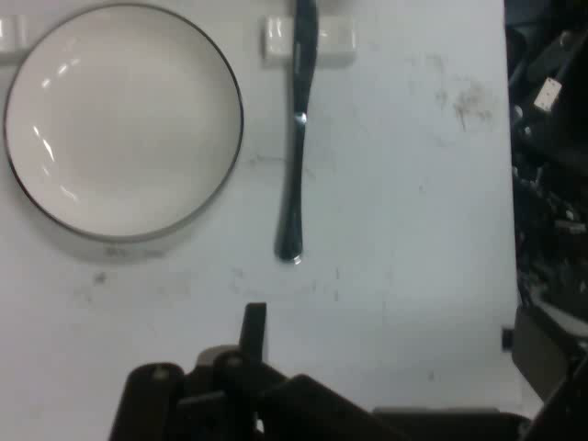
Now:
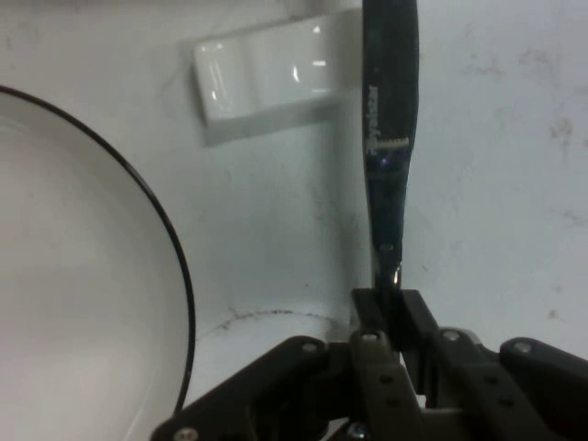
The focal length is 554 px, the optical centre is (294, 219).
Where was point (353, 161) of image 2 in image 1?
[334, 91]
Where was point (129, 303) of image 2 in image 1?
[208, 137]
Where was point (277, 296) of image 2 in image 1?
[281, 150]
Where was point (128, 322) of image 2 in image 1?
[205, 146]
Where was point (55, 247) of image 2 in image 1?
[178, 102]
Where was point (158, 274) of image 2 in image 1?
[225, 125]
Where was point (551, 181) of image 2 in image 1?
[433, 120]
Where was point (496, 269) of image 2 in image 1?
[396, 159]
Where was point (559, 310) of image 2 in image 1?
[425, 187]
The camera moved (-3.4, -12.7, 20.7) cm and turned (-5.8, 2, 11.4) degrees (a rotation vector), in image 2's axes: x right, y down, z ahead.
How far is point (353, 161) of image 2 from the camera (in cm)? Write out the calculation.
Match in image 1: (334, 91)
Lens distortion: small
Corrected for the turn = (334, 91) rotated by (5.8, -2, -11.4) degrees = (283, 27)
Parallax in y = 27 − 161 = -134 px
Pixels from centre = 27 − 219 = -192 px
Depth = (focal length × move down − pixels from centre × move ahead) / parallax = (554 × (-12.7) − (-192) × 20.7) / (-134) = (-7035.8 − (-3974.4)) / (-134) = -3061.4 / (-134) = 22.8 cm
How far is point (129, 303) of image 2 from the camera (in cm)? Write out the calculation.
Match in image 1: (208, 137)
Lens distortion: small
Corrected for the turn = (208, 137) rotated by (5.8, -2, -11.4) degrees = (166, 99)
Parallax in y = 99 − 303 = -204 px
Pixels from centre = 99 − 219 = -120 px
Depth = (focal length × move down − pixels from centre × move ahead) / parallax = (554 × (-12.7) − (-120) × 20.7) / (-204) = (-7035.8 − (-2484)) / (-204) = -4551.8 / (-204) = 22.3 cm
